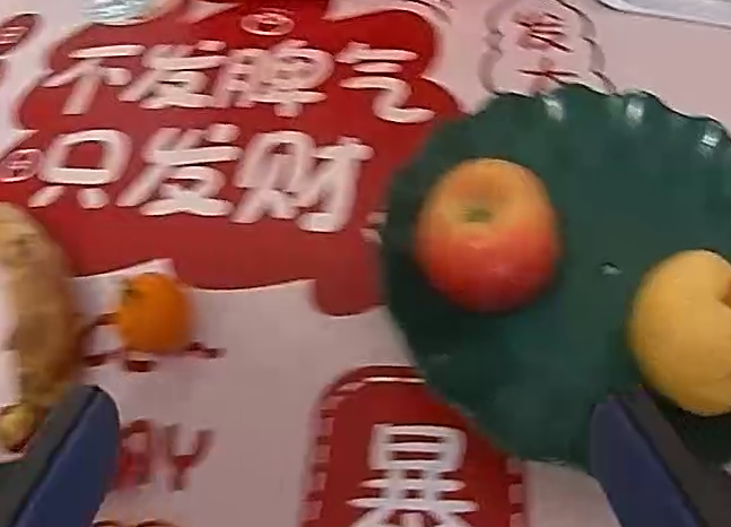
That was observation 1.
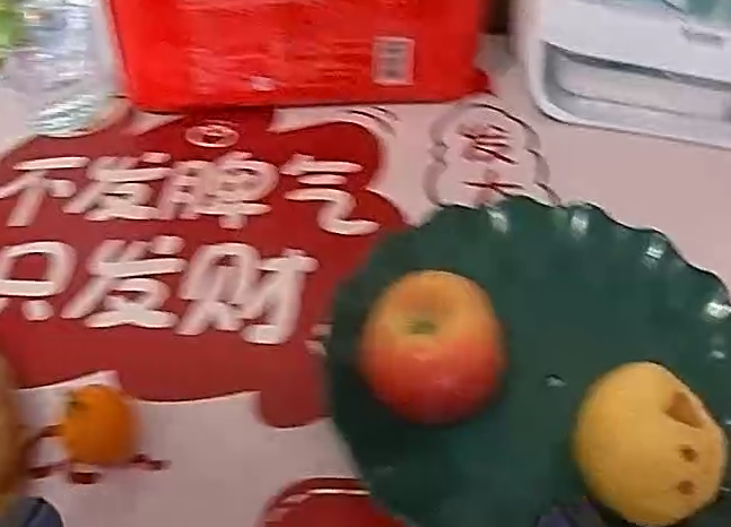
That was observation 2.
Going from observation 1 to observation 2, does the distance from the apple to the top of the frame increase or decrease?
increase
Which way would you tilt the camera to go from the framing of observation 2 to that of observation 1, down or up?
down
